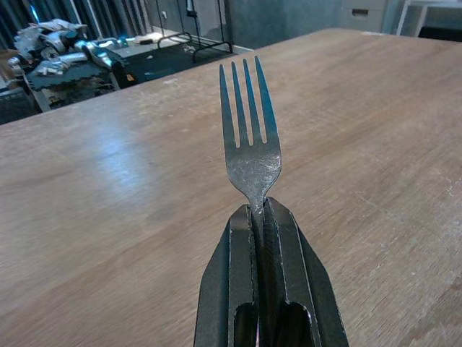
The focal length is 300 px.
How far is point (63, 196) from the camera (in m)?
0.30
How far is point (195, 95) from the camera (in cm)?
50.3
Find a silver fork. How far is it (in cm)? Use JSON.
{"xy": [253, 165], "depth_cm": 12.1}
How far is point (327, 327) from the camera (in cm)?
6.2
